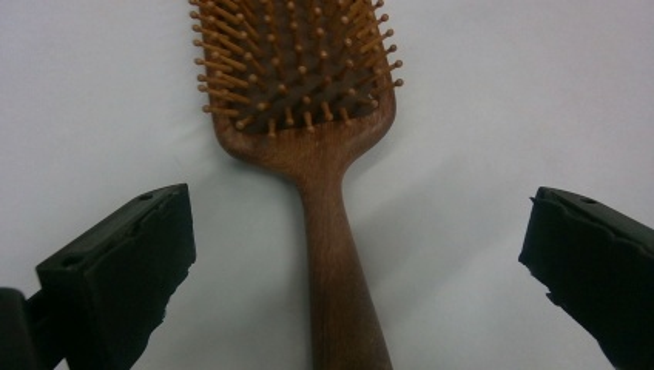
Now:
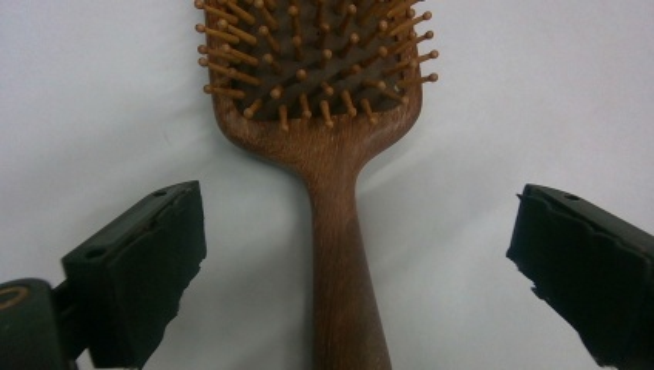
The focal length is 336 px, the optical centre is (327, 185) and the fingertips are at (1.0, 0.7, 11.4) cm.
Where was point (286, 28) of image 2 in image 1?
[269, 55]
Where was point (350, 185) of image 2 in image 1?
[336, 184]
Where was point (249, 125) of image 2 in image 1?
[243, 138]
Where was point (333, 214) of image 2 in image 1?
[322, 209]
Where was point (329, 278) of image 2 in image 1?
[321, 267]
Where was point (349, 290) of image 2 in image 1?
[340, 277]
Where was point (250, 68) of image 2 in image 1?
[242, 90]
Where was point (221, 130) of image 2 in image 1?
[220, 145]
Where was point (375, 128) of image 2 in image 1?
[354, 132]
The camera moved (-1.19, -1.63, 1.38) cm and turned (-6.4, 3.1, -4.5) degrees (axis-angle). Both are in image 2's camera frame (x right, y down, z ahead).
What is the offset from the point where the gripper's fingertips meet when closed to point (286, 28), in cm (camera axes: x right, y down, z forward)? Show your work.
In image 1: (269, 55)
Lens distortion: small
Corrected for the turn = (269, 55) rotated by (6.4, -3.1, 4.5) degrees = (259, 3)
Parallax in x = 259 - 286 = -27 px
Pixels from centre = 259 - 327 = -68 px
Depth = (focal length * move right - pixels from centre * move ahead) / parallax = (336 * (-1.19) - (-68) * 1.38) / (-27) = (-399.84 - (-93.84)) / (-27) = -306 / (-27) = 11.3 cm
Right of the camera = (x - centre x) * depth / focal length = (286 - 327) * 11.3 / 336 = -1.4 cm
Down from the camera = (y - centre y) * depth / focal length = (28 - 185) * 11.3 / 336 = -5.3 cm
Offset = (right, down, depth) - fingertips = (-1.4, -5.3, 11.3) - (1.0, 0.7, 11.4) = (-2.4, -6.0, -0.1) cm
Between the fingers? no
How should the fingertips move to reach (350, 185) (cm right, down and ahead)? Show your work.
In image 1: (336, 184)
Lens distortion: small
Corrected for the turn = (336, 184) rotated by (6.4, -3.1, 4.5) degrees = (319, 146)
Parallax in y = 146 - 185 = -39 px
Pixels from centre = 146 - 185 = -39 px
Depth = (focal length * move down - pixels from centre * move ahead) / parallax = (336 * (-1.63) - (-39) * 1.38) / (-39) = (-547.68 - (-53.82)) / (-39) = -493.86 / (-39) = 12.7 cm
Right of the camera = (x - centre x) * depth / focal length = (350 - 327) * 12.7 / 336 = 0.9 cm
Down from the camera = (y - centre y) * depth / focal length = (185 - 185) * 12.7 / 336 = 0.0 cm
Offset = (right, down, depth) - fingertips = (0.9, 0.0, 12.7) - (1.0, 0.7, 11.4) = (-0.1, -0.7, 1.3) cm
Between the fingers? no
